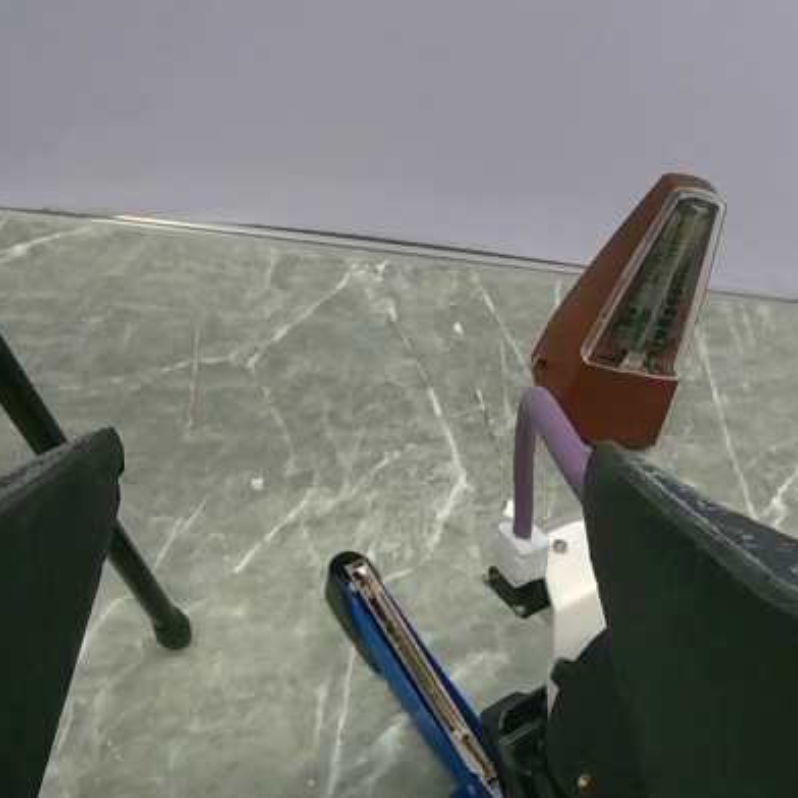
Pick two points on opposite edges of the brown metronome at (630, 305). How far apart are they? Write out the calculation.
Physical size ≈ 9.5 cm
Endpoints: (573, 288), (692, 325)
Apparent size = √((692 − 573)² + (325 − 288)²) = 125 px
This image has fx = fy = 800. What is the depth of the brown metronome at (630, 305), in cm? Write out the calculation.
Distance = focal length × physical size / apparent size = 800 × 9.5 / 125 = 60.8 cm
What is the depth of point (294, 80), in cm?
67.1
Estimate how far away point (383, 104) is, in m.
0.695
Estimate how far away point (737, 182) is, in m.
0.784
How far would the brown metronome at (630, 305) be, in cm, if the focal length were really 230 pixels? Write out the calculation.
Distance = focal length × physical size / apparent size = 230 × 9.5 / 125 = 17.5 cm
